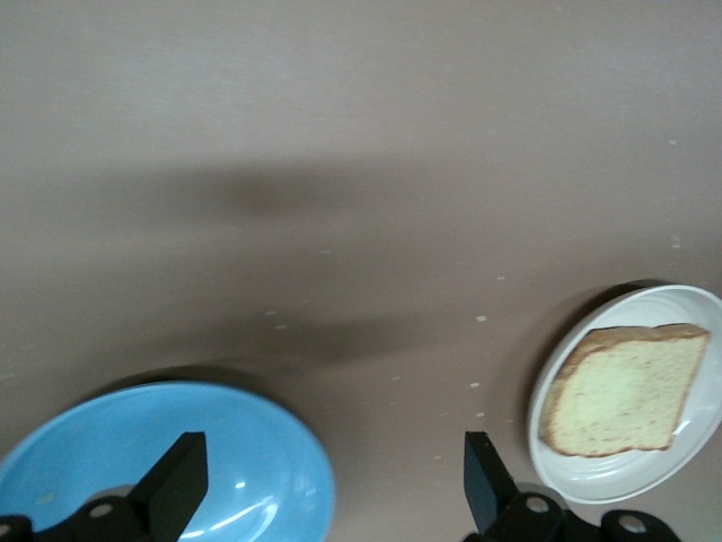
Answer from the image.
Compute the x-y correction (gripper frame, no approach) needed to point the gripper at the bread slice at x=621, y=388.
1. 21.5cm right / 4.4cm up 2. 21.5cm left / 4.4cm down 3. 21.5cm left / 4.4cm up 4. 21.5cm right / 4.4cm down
4
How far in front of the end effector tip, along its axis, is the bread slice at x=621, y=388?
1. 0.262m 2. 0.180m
2
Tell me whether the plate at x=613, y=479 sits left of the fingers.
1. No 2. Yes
1
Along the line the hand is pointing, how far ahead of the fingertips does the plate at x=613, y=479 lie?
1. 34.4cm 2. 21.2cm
2
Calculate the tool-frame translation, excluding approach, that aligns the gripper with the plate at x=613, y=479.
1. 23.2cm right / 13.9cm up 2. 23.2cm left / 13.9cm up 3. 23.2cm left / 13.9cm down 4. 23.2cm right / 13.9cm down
4
